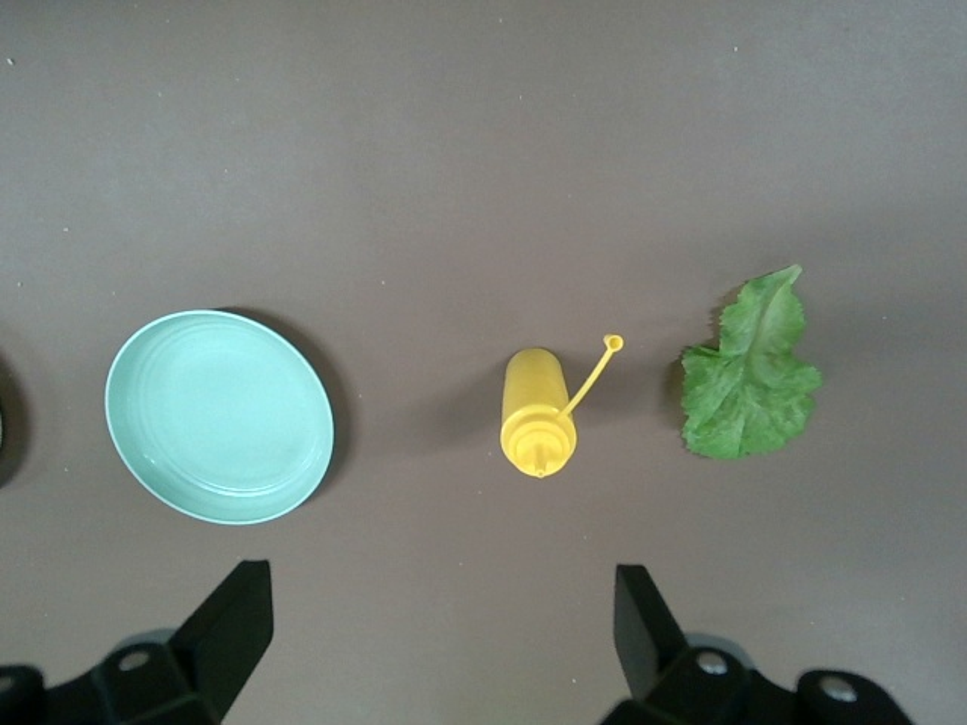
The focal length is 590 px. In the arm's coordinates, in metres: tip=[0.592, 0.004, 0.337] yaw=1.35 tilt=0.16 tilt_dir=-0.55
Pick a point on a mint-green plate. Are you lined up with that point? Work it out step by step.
Mint-green plate: at (219, 414)
Going straight down, the gripper lands at: (490, 329)
Offset right in the image ≈ -0.242 m
Offset up in the image ≈ -0.076 m
Image right, in the arm's axes = (cos(yaw), sin(yaw)) = (cos(1.35), sin(1.35)) = (0.219, 0.976)
Image up, in the arm's axes = (-sin(yaw), cos(yaw)) = (-0.976, 0.219)
Move = offset right × image right + offset up × image up = -0.242 × (0.219, 0.976) + (-0.076) × (-0.976, 0.219) = (0.021, -0.253) m
New position = tip + move = (0.592, 0.004) + (0.021, -0.253) = (0.613, -0.249) m
Length of the move = √(0.021² + (-0.253)²) = 0.254 m
Lined up (within 0.02 m)? 0.254 ≥ 0.02, so no
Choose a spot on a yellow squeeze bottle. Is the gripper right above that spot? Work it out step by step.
Yellow squeeze bottle: at (538, 434)
Going straight down, the gripper lands at: (490, 329)
Offset right in the image ≈ 0.033 m
Offset up in the image ≈ -0.034 m
Image right, in the arm's axes = (cos(yaw), sin(yaw)) = (cos(1.35), sin(1.35)) = (0.219, 0.976)
Image up, in the arm's axes = (-sin(yaw), cos(yaw)) = (-0.976, 0.219)
Move = offset right × image right + offset up × image up = 0.033 × (0.219, 0.976) + (-0.034) × (-0.976, 0.219) = (0.040, 0.025) m
New position = tip + move = (0.592, 0.004) + (0.040, 0.025) = (0.632, 0.029) m
Length of the move = √(0.040² + 0.025²) = 0.047 m
Lined up (within 0.02 m)? 0.047 ≥ 0.02, so no
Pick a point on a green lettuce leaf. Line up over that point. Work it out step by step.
Green lettuce leaf: at (747, 401)
Going straight down, the gripper lands at: (490, 329)
Offset right in the image ≈ 0.215 m
Offset up in the image ≈ -0.058 m
Image right, in the arm's axes = (cos(yaw), sin(yaw)) = (cos(1.35), sin(1.35)) = (0.219, 0.976)
Image up, in the arm's axes = (-sin(yaw), cos(yaw)) = (-0.976, 0.219)
Move = offset right × image right + offset up × image up = 0.215 × (0.219, 0.976) + (-0.058) × (-0.976, 0.219) = (0.104, 0.197) m
New position = tip + move = (0.592, 0.004) + (0.104, 0.197) = (0.696, 0.201) m
Length of the move = √(0.104² + 0.197²) = 0.223 m
Lined up before the move (within 0.02 m)? 0.223 ≥ 0.02, so no
